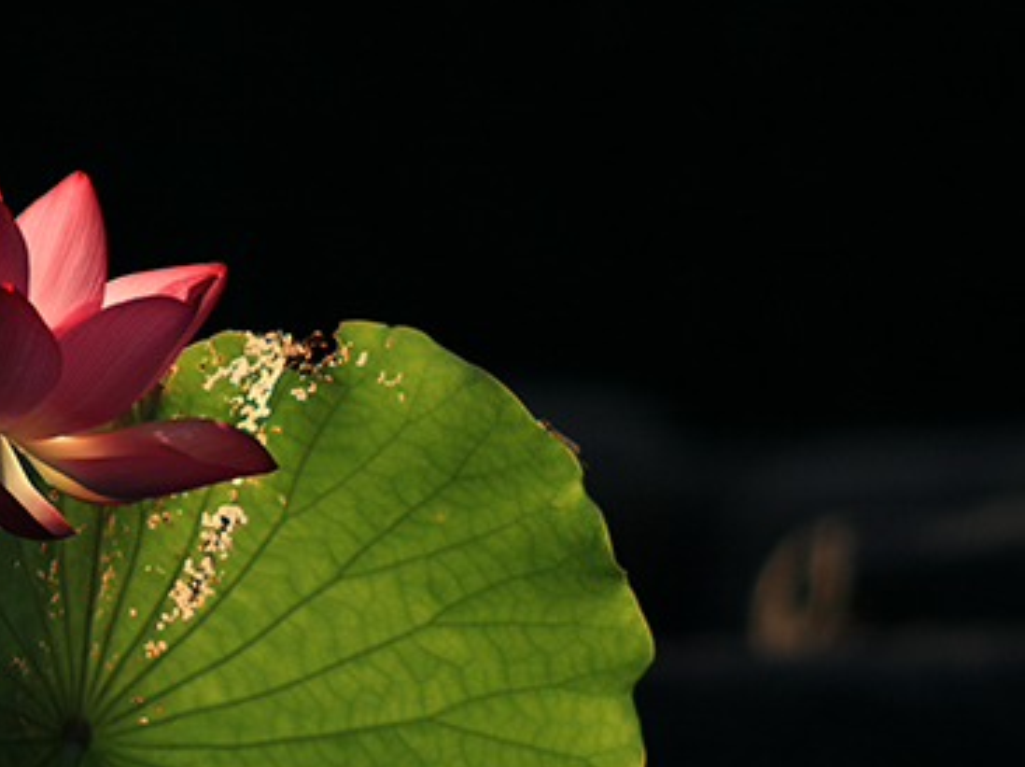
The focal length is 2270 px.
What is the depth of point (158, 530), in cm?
100.7
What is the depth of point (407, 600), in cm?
99.8
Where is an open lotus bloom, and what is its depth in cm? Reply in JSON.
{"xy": [9, 348], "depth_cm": 77.6}
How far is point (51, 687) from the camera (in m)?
1.013
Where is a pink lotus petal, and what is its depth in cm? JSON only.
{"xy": [149, 460], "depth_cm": 76.9}
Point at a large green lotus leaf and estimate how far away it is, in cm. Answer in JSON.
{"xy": [228, 712], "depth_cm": 102.3}
